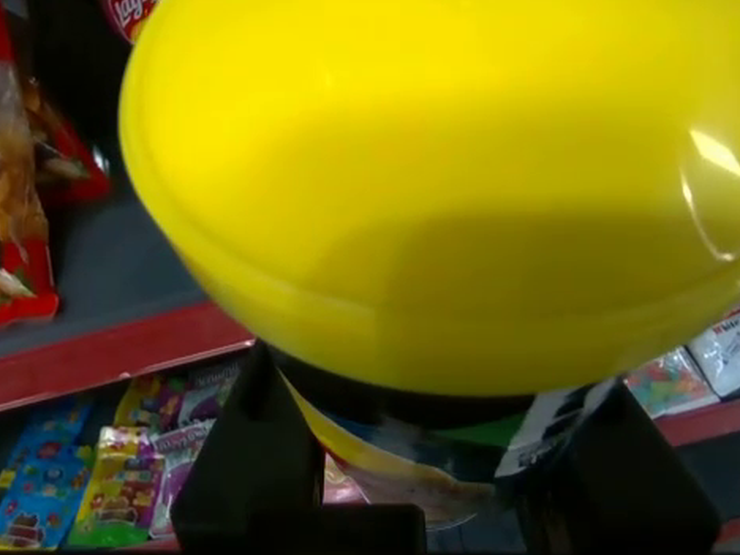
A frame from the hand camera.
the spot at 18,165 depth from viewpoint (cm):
40.4
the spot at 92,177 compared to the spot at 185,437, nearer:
spot at 92,177
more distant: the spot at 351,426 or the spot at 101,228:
spot at 101,228
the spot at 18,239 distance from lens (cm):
38.4
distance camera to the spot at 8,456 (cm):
78.3
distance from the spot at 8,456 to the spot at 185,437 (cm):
31.2
